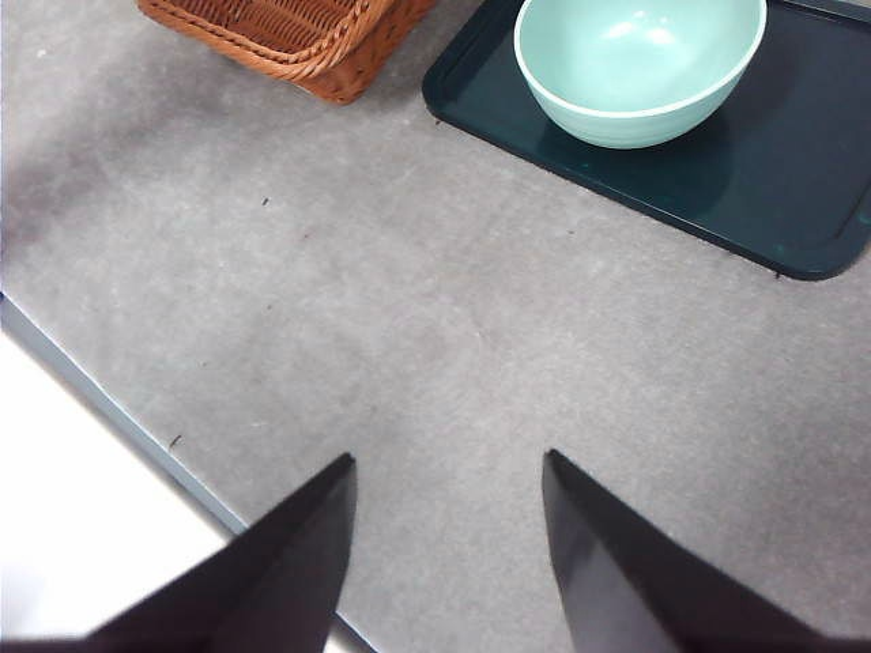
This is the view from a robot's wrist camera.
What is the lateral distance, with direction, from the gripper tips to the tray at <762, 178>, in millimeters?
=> 162 mm right
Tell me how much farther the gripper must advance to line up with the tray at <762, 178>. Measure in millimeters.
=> 219 mm
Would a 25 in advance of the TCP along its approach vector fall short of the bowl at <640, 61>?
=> no
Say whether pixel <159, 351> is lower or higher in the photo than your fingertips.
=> higher
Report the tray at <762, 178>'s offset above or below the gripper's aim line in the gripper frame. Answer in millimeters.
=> 27 mm up
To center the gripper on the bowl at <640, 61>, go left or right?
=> right
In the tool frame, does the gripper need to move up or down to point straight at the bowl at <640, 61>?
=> up
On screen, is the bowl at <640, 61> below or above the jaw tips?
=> above
